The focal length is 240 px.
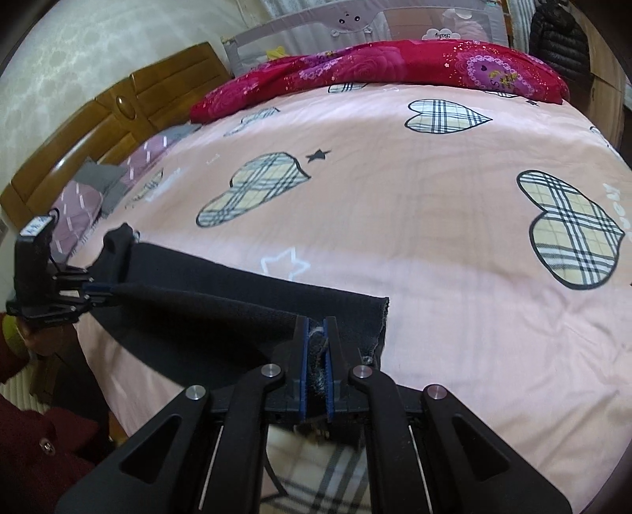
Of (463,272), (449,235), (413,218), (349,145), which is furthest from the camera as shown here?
(349,145)

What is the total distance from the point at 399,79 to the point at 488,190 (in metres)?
0.563

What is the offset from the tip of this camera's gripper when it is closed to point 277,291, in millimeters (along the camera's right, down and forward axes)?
(-31, -10, 74)

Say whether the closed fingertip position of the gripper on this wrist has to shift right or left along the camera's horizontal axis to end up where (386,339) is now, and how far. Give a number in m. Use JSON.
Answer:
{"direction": "right", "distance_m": 0.053}

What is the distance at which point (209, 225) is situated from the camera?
1.187 ft

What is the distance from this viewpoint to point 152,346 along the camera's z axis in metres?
0.218

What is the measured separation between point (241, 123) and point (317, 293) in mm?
748

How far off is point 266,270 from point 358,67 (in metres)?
0.732

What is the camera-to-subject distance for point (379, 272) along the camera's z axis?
21.0 cm

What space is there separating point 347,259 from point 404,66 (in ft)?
2.221

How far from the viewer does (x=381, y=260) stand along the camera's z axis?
0.717 feet

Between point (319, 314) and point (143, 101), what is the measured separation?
1.593 meters

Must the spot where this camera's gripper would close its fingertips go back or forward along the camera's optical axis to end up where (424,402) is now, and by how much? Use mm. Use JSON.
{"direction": "back", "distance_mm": 68}

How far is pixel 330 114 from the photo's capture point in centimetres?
50.7

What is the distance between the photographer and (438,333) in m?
0.157

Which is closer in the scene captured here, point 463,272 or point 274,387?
point 274,387

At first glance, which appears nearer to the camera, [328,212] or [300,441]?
[300,441]

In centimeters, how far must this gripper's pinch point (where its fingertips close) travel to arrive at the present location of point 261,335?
5.1

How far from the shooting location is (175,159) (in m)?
0.733

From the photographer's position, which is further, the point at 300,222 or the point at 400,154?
the point at 400,154

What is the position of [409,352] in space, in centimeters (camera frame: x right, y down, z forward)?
(6.9, 6.6, 15.6)

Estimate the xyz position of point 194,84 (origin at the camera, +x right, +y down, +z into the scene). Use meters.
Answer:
(-0.810, -1.204, 1.199)

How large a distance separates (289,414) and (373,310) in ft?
0.383

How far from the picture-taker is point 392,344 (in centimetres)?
16.5

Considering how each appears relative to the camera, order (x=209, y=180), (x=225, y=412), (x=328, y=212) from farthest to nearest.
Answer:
1. (x=209, y=180)
2. (x=328, y=212)
3. (x=225, y=412)

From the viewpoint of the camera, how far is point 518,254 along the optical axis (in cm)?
16.7

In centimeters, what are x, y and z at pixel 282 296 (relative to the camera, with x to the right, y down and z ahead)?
(-2.5, 3.0, 19.8)
